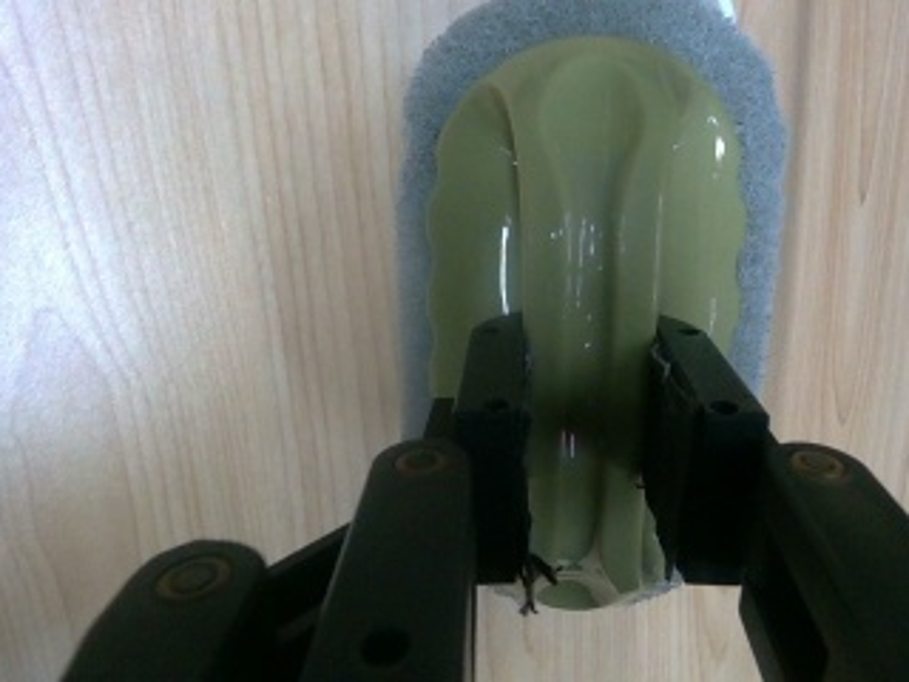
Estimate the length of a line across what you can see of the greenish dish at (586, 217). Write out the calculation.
Actual size ≈ 9.0 cm
Edges: (588, 38), (588, 606)
Size in the image = 606 − 38 = 568 px
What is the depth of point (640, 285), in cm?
9.1
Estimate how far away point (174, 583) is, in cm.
5.6
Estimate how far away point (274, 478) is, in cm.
18.4
